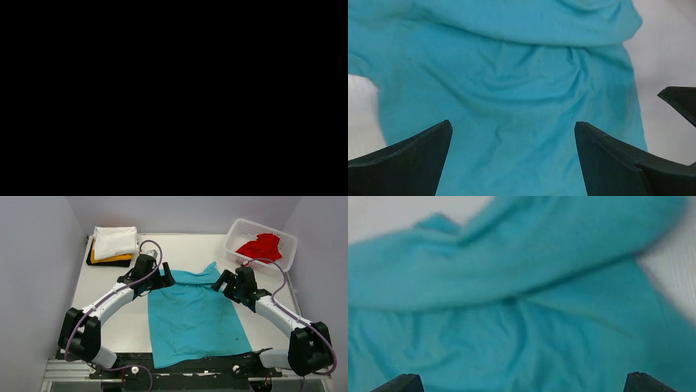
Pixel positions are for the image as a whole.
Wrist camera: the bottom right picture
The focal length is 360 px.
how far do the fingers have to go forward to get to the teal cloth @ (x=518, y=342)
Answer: 9.9 centimeters.
